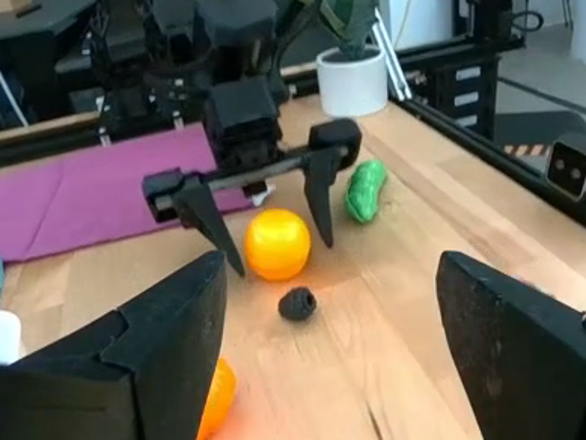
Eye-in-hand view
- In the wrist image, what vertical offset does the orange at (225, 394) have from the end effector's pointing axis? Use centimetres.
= down 14.7
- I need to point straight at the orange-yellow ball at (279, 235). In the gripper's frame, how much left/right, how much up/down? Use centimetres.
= left 2.1; down 10.7
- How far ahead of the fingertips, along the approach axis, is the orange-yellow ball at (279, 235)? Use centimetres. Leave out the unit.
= 24.5
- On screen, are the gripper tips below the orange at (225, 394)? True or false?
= False.
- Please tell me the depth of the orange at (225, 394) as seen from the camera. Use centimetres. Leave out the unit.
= 27.4
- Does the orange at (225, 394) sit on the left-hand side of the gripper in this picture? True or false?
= True.
